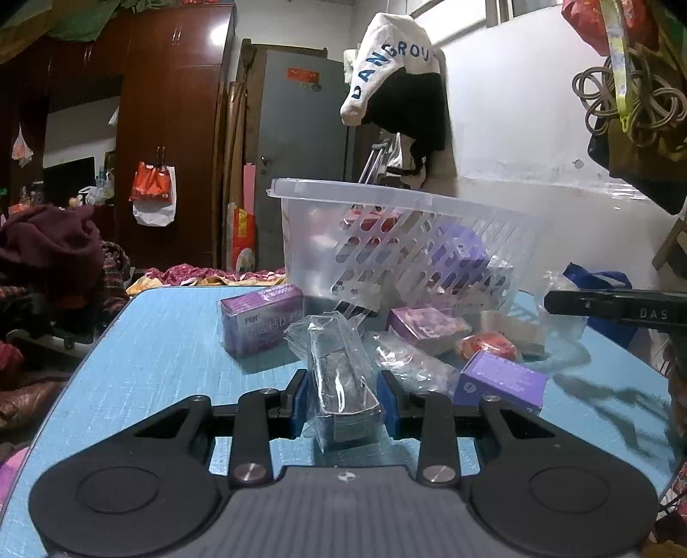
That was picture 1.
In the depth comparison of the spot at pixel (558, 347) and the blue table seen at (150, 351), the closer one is the blue table seen at (150, 351).
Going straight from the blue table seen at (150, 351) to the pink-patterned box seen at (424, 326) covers 22 centimeters.
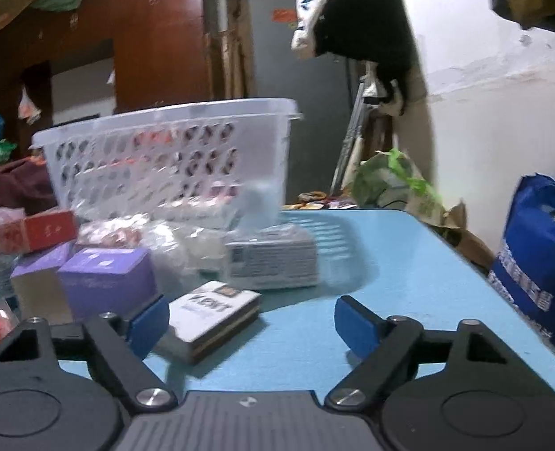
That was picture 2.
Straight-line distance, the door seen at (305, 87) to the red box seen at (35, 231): 261 centimeters.
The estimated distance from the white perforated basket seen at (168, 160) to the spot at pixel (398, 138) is 138 centimeters.
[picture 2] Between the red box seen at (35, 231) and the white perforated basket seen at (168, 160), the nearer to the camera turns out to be the red box.
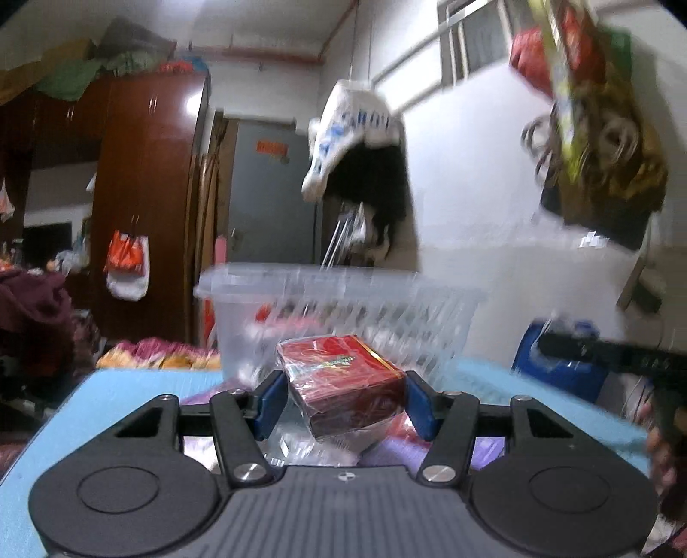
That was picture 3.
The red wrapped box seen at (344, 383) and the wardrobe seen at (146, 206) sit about 237 centimeters from each other.
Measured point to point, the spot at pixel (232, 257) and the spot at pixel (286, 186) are 75 centimeters apart.
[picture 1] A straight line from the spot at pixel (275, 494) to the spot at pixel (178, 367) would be 19 centimeters long.
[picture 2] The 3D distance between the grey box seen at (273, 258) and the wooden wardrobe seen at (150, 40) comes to 256 centimeters.
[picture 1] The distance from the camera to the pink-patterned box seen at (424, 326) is 24 centimeters.
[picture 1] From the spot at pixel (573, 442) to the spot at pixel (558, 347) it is 29 centimeters.
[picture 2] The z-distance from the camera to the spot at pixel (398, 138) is 144 centimeters.
